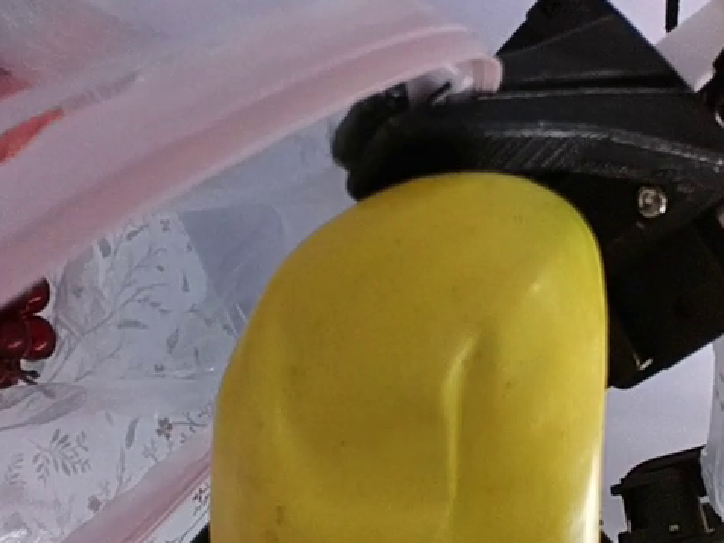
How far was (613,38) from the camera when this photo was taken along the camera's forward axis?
0.309 feet

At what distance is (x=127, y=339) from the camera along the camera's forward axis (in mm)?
377

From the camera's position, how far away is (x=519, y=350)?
5.2 centimetres

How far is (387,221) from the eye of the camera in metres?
0.061

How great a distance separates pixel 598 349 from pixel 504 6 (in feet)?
1.399

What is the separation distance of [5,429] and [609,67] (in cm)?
34.1

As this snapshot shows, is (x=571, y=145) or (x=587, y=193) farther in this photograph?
(x=587, y=193)

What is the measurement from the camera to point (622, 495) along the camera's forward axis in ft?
1.174

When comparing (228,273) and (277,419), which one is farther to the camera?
(228,273)

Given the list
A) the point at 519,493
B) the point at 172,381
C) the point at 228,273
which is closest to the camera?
the point at 519,493

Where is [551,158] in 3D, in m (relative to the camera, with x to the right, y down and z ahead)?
(0.030, -0.018, 0.078)

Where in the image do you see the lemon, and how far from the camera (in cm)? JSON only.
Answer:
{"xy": [419, 415], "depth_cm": 5.2}

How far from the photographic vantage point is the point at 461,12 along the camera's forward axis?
0.408 meters

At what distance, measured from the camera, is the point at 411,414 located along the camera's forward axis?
0.052 m

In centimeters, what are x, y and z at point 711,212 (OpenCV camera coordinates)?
(8.4, -1.4, 10.5)

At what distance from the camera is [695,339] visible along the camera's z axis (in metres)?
0.108

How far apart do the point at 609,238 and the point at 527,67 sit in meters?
0.047

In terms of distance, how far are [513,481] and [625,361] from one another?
0.083m
